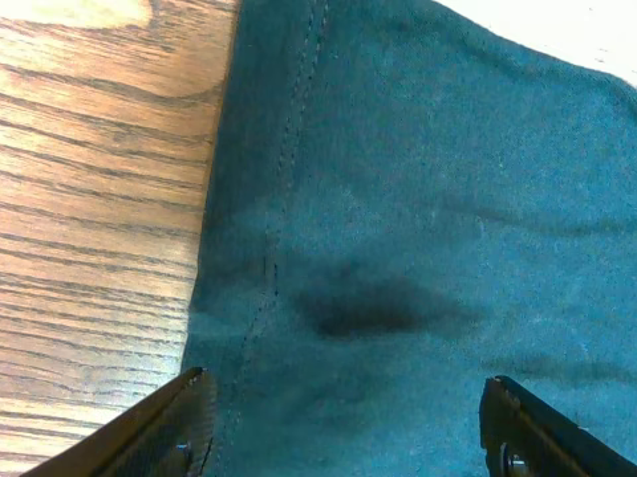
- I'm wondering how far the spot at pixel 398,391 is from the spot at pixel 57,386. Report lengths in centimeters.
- Best guess: 11 centimeters.
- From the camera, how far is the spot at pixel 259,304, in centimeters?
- The depth is 13 centimeters.
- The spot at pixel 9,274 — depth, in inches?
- Depth: 5 inches.
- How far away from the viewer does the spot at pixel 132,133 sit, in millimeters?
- It's roughly 121 millimeters from the lens.
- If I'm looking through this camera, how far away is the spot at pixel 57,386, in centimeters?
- Approximately 14 centimeters.
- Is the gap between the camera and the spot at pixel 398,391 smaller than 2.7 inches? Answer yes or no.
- no
